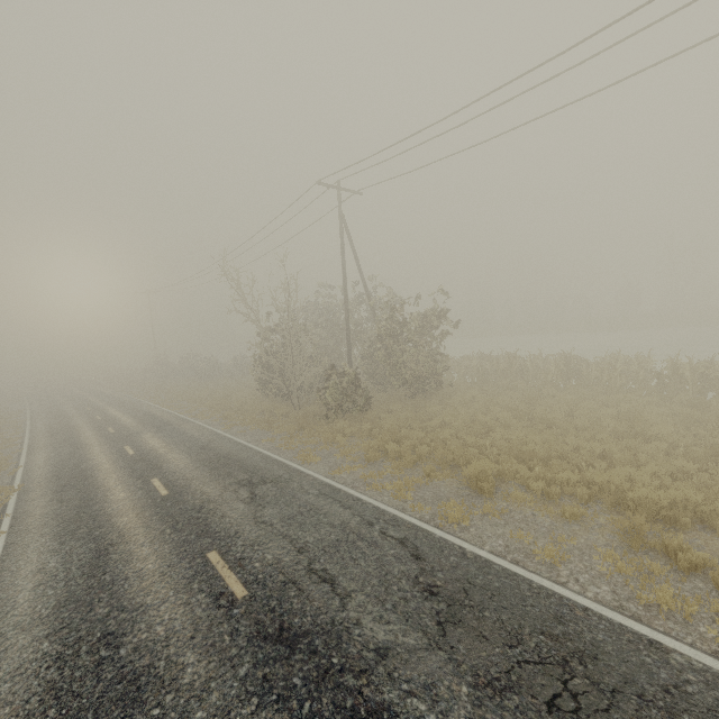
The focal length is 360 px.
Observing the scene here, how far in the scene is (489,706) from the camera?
3977 mm

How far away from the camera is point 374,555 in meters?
6.79

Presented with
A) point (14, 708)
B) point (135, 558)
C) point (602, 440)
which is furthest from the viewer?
point (602, 440)

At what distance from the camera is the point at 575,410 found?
14.2 metres

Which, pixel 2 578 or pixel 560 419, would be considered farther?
pixel 560 419

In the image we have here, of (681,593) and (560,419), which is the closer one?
(681,593)

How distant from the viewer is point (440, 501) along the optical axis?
29.1 ft

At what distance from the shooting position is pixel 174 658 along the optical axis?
199 inches

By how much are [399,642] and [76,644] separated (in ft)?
16.4

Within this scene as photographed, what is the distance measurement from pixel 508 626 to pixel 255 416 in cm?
1605

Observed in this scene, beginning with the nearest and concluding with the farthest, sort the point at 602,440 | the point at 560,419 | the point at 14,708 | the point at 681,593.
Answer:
the point at 14,708, the point at 681,593, the point at 602,440, the point at 560,419

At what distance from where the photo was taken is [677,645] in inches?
177

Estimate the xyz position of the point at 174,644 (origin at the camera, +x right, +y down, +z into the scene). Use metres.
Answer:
(-2.72, 4.20, 5.30)

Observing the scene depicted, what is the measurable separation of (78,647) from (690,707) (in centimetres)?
801

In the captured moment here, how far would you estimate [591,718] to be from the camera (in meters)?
3.77

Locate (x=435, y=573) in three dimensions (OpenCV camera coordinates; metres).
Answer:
(1.30, 3.66, 6.16)

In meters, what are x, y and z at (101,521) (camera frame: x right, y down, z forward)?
(-6.76, 4.25, 9.42)

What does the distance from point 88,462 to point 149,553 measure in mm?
9634

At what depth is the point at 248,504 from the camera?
934cm

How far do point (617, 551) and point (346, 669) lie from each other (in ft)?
17.0

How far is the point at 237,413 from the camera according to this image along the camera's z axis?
21375mm

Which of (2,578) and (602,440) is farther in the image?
(602,440)

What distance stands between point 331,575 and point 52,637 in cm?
454
